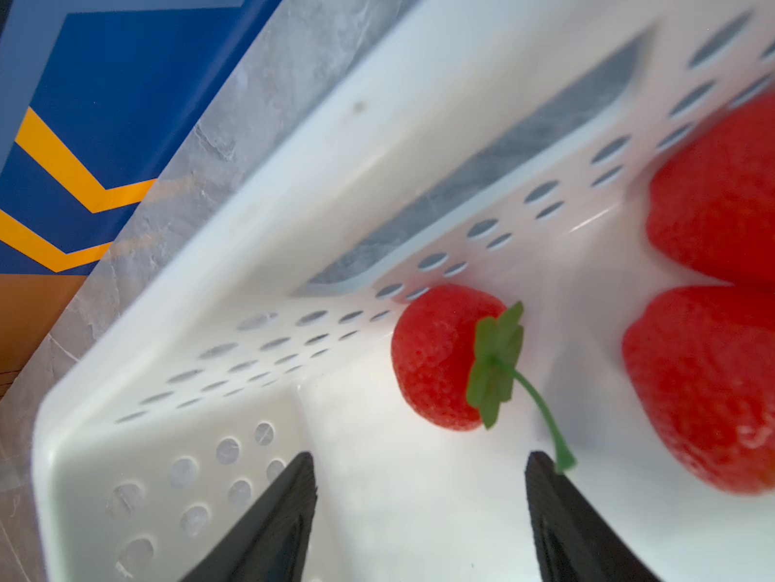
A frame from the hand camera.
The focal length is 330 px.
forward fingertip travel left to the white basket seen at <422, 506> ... 1.5 cm
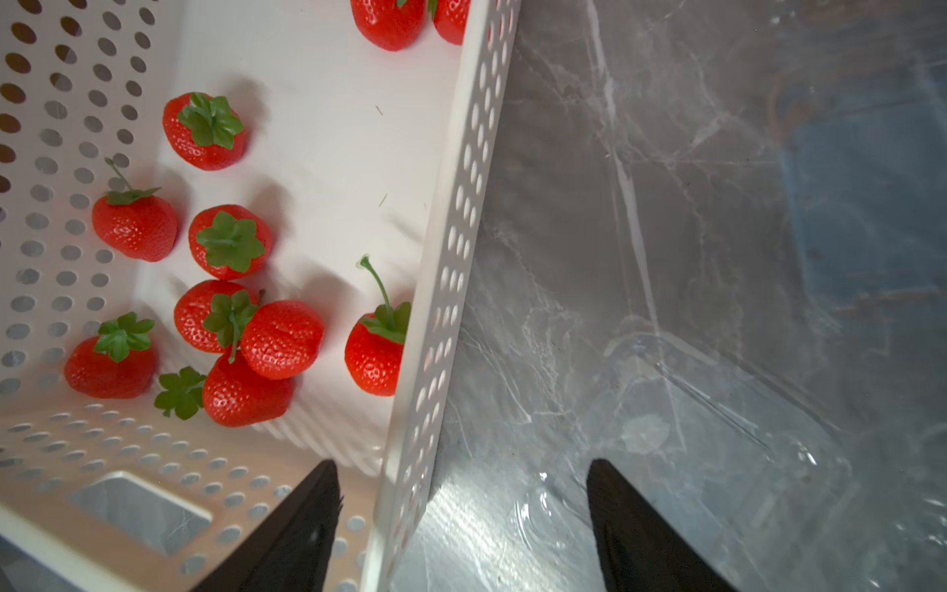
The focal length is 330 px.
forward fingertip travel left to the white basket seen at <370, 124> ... 15.6 cm
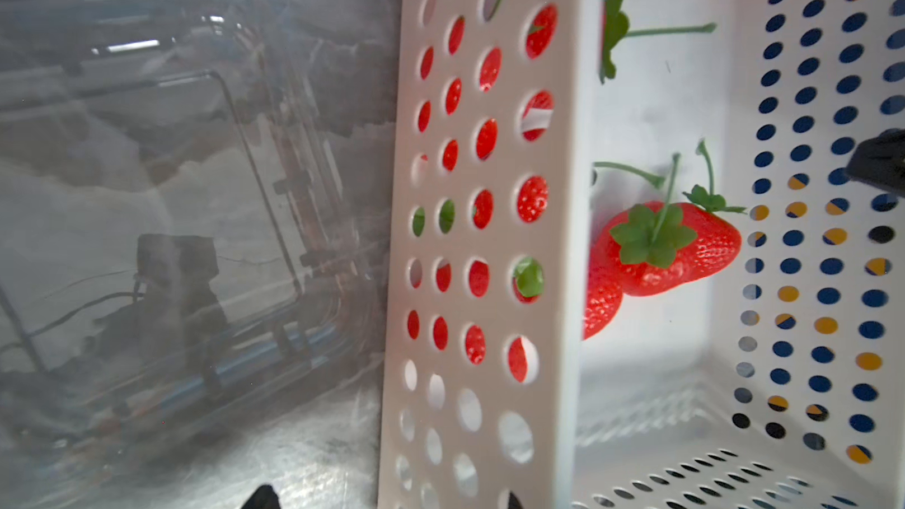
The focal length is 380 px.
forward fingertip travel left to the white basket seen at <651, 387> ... 10.7 cm
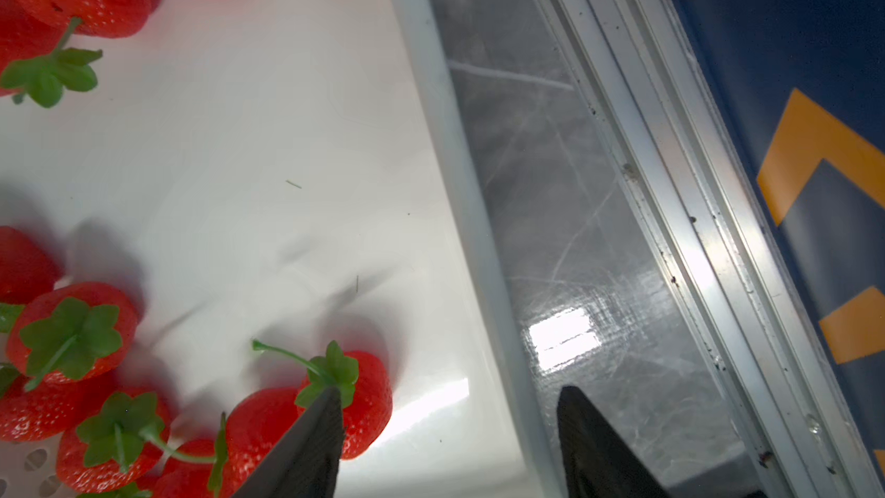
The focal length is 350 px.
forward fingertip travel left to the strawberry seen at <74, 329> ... 4.5 cm
